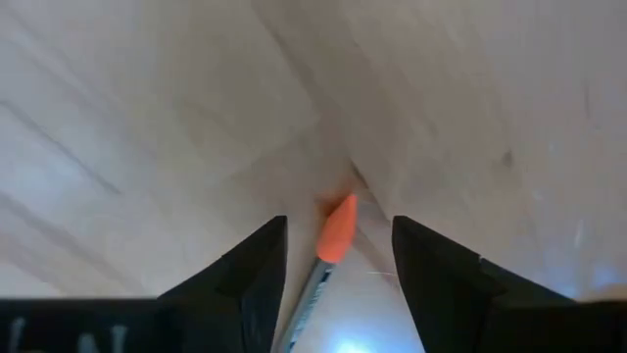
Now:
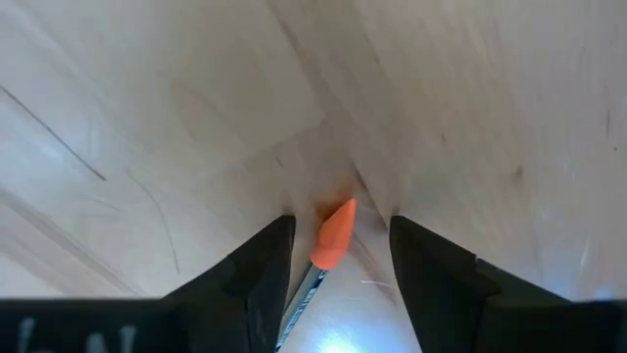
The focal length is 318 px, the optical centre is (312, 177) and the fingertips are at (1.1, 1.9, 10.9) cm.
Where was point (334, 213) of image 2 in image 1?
[336, 208]
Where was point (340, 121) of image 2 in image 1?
[335, 122]
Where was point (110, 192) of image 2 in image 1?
[120, 203]
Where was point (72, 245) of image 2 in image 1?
[85, 254]
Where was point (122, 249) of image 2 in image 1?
[132, 254]
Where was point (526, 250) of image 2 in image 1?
[519, 233]
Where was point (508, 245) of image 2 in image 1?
[503, 229]
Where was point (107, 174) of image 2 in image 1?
[116, 185]
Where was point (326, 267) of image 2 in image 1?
[333, 260]
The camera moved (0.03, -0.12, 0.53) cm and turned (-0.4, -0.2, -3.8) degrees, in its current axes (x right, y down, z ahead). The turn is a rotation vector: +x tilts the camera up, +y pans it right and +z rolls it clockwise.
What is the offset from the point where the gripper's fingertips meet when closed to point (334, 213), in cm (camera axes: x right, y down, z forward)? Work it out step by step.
Same point in image 1: (336, 208)
Lens distortion: small
Corrected for the turn = (336, 208) rotated by (0.4, 0.2, 3.8) degrees = (335, 207)
Parallax in y = 207 - 213 = -6 px, too small to triangulate
Depth ≈ 10.7 cm
Right of the camera = (x - centre x) * depth / focal length = (334 - 312) * 10.7 / 318 = 0.7 cm
Down from the camera = (y - centre y) * depth / focal length = (213 - 177) * 10.7 / 318 = 1.2 cm
From the fingertips = (right, down, depth) - fingertips = (0.7, 1.2, 10.7) - (1.1, 1.9, 10.9) = (-0.4, -0.7, -0.2) cm
Between the fingers? yes
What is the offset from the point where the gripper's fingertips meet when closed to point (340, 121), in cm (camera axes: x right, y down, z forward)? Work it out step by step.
Same point in image 1: (335, 122)
Lens distortion: small
Corrected for the turn = (335, 122) rotated by (0.4, 0.2, 3.8) degrees = (340, 121)
Parallax in x = 340 - 340 = 0 px, too small to triangulate
Depth ≈ 9.0 cm
Right of the camera = (x - centre x) * depth / focal length = (340 - 312) * 9.0 / 318 = 0.8 cm
Down from the camera = (y - centre y) * depth / focal length = (121 - 177) * 9.0 / 318 = -1.6 cm
From the fingertips = (right, down, depth) - fingertips = (0.8, -1.6, 9.0) - (1.1, 1.9, 10.9) = (-0.3, -3.5, -1.9) cm
Between the fingers? no
